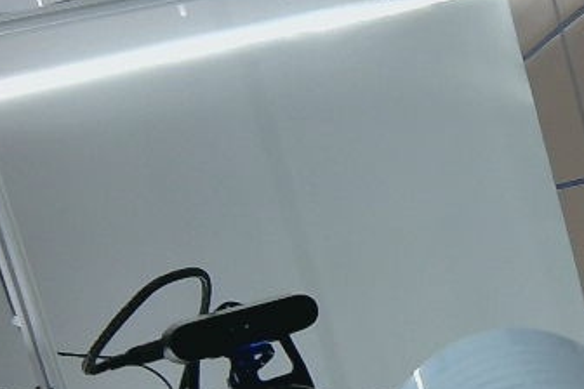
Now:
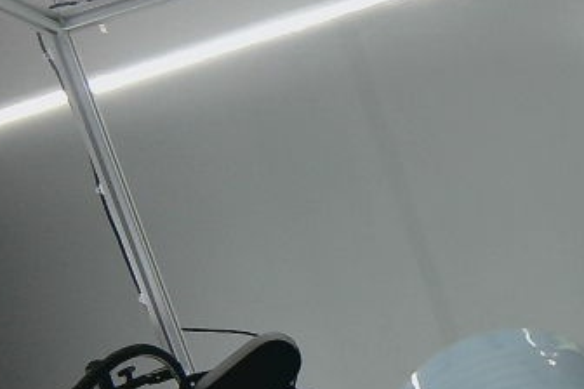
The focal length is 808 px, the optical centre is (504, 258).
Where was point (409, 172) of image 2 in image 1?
[302, 205]
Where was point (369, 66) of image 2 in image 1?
[267, 98]
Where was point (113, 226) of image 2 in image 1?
out of view
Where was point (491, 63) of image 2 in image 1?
[389, 103]
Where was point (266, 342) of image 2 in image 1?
moved
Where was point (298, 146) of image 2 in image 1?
[188, 172]
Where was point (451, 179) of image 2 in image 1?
[344, 214]
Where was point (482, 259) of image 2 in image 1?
[371, 294]
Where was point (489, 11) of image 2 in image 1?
[390, 53]
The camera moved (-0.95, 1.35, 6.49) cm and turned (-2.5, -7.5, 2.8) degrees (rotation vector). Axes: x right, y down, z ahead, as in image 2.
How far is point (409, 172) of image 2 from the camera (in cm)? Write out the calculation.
Same point in image 1: (302, 205)
Lens distortion: small
With the camera's turn undone = (302, 205) rotated by (2.5, 7.5, -2.8) degrees = (408, 178)
Disparity in y = 178 - 172 = 6 px, too small to triangulate
Estimated depth ≈ 250.6 cm
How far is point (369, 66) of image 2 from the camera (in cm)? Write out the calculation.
Same point in image 1: (267, 98)
Lens distortion: small
With the camera's turn undone = (267, 98) rotated by (2.5, 7.5, -2.8) degrees = (368, 75)
Disparity in y = 75 - 66 = 9 px, too small to triangulate
Estimated depth ≈ 245.4 cm
